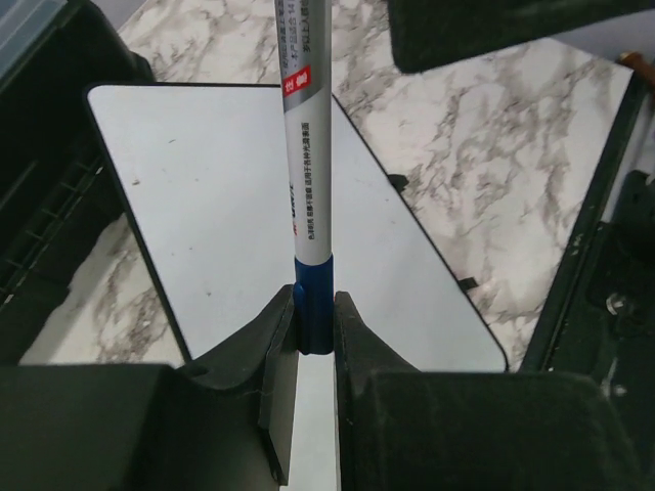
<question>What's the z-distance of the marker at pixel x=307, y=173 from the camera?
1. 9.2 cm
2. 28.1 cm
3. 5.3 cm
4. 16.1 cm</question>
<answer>1</answer>
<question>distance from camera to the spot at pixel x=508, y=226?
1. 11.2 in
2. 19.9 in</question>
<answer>2</answer>
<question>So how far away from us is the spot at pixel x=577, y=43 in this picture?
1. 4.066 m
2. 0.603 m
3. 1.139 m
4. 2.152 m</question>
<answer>2</answer>
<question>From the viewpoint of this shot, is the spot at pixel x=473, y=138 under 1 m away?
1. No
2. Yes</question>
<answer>2</answer>
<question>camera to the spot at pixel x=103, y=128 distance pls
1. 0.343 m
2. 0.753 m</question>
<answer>1</answer>
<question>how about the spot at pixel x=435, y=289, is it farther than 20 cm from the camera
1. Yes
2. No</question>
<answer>1</answer>
